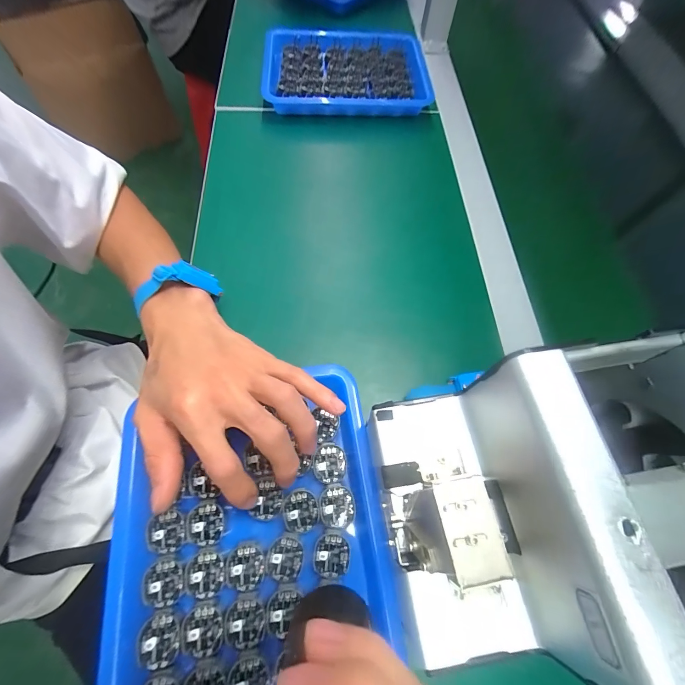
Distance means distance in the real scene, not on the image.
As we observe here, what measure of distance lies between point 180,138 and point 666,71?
1777 mm

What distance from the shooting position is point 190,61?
3.411 feet

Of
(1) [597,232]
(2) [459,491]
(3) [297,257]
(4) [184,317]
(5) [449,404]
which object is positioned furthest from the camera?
(1) [597,232]

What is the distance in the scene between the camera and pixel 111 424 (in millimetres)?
411

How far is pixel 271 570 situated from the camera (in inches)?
8.59

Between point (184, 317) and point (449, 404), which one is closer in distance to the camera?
point (449, 404)

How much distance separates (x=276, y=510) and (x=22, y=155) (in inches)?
12.26

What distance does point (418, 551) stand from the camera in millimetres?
166

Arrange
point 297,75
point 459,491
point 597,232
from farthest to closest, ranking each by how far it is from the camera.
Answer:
1. point 597,232
2. point 297,75
3. point 459,491

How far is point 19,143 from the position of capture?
0.785ft

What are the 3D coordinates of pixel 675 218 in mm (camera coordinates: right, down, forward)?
(936, -348, 930)

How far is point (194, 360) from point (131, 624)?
0.542ft

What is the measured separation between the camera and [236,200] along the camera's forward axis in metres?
0.524

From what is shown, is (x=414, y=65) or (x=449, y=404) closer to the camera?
(x=449, y=404)

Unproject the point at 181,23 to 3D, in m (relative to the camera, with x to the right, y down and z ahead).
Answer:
(-0.480, -0.950, 0.985)

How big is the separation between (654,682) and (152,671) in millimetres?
243

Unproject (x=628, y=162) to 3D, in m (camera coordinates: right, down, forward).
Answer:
(0.989, -0.622, 1.145)

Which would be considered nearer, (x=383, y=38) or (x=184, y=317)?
(x=184, y=317)

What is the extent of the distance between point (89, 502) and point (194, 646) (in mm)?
259

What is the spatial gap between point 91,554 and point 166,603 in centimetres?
24.1

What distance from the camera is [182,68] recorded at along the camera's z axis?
1073 mm

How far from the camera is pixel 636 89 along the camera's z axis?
36.90 inches

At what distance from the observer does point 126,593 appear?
0.209 m
